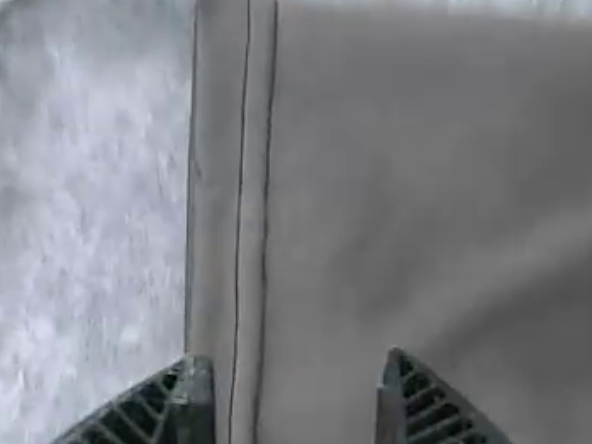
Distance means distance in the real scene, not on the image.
Next, the distance between point x=126, y=341 and point x=36, y=285. A rough figure will do. Tell me briefly.
Looks like 3 centimeters.

How far is point x=60, y=392 away from point x=574, y=378? A rough figure will do. Tell me briefly.
The distance is about 13 centimeters.

How far from the camera would you say point x=360, y=275 is? A rough figure will do. Tell me briefly.
Close to 20 centimeters.

What's the camera depth reading for point x=126, y=341? A rough figure will do. Tell me briefly.
The depth is 19 centimeters.

How far back from the lens is point x=60, y=392? A rough figure will do. Tell me briefly.
Close to 19 centimeters.

Estimate how far point x=360, y=275 lies from point x=87, y=322 in the physical scene. A rough figure will do. Tell me briefly.
Estimated: 7 centimeters.

From this vantage point, how far off is point x=111, y=7? A rough figure will do. Tell me briefly.
Looks like 19 centimeters.

Tell me the distance between the camera and point x=574, y=378. A rough figure will do. Tell me briefly.
Maybe 21 centimeters.

